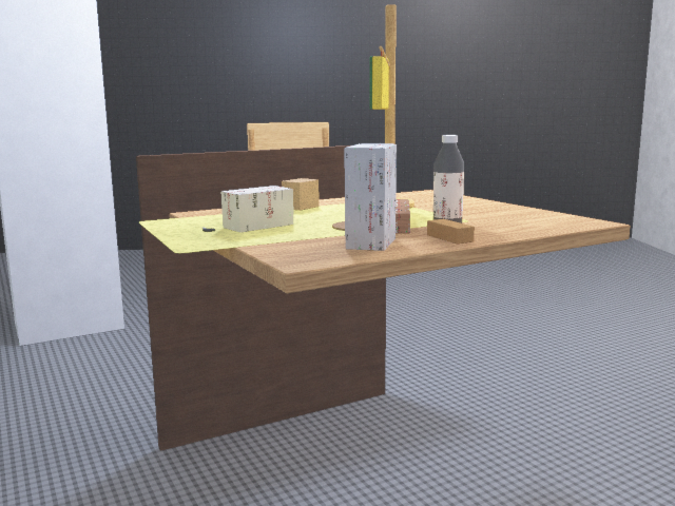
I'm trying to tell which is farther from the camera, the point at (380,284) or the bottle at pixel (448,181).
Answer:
point at (380,284)
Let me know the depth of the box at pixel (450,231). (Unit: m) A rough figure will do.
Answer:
1.1
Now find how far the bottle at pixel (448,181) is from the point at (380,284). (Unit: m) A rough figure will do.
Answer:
0.9
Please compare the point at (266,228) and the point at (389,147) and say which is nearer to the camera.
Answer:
point at (389,147)
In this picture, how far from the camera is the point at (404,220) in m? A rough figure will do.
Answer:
1.2
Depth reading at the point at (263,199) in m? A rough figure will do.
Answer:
1.3
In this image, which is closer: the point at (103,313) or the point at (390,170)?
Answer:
point at (390,170)
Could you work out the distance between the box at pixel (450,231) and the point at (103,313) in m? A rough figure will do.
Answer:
2.1
